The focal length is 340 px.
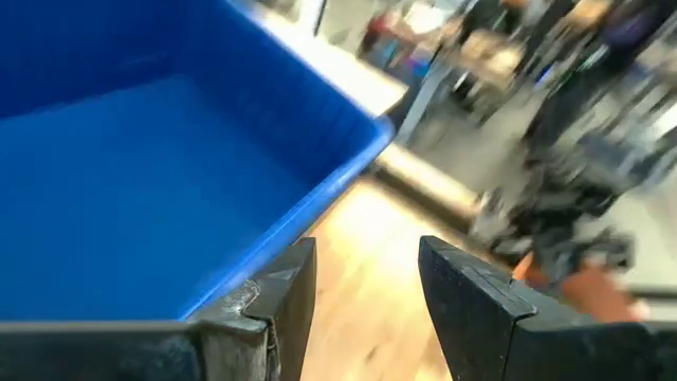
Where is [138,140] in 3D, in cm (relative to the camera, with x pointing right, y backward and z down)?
(-32.1, -53.8, -8.4)

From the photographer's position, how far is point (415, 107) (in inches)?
95.61

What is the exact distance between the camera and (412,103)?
2.403 meters

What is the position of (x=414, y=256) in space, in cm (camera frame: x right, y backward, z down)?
(14.3, -67.3, 12.4)

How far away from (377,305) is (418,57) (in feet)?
6.806

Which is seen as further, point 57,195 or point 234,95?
point 234,95

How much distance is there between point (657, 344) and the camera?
1.40 inches

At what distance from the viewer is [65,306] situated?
1.191 feet

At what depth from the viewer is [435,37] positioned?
204.3 cm

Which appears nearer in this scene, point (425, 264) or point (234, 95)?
point (425, 264)

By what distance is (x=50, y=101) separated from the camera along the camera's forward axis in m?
0.498

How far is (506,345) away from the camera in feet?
0.201

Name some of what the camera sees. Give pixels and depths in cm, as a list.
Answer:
- bin (128,180): 48.6 cm

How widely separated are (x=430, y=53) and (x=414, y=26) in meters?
0.204

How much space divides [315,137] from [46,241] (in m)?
0.394

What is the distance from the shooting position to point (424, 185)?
2.718ft

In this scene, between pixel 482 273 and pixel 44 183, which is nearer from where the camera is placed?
pixel 482 273

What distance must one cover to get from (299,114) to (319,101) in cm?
5.0
